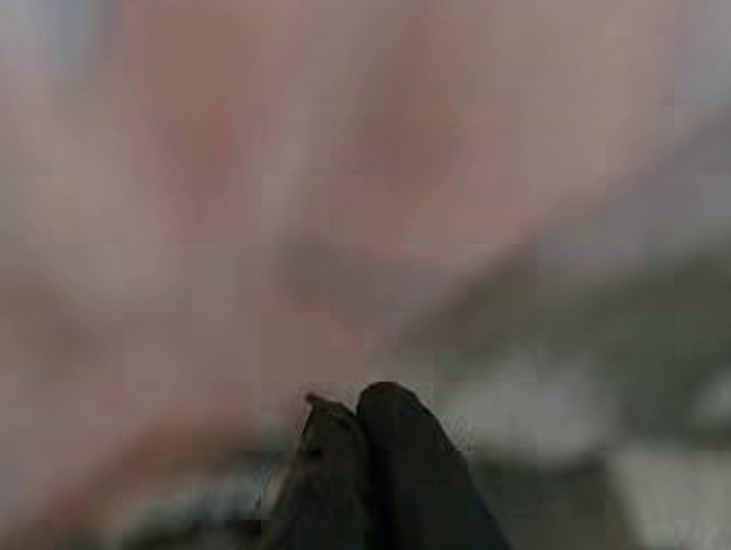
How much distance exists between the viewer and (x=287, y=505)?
0.080 m

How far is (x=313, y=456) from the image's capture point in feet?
0.284

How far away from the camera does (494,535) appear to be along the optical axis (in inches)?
3.06

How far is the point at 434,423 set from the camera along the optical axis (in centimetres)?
9.2

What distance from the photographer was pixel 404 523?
0.249ft
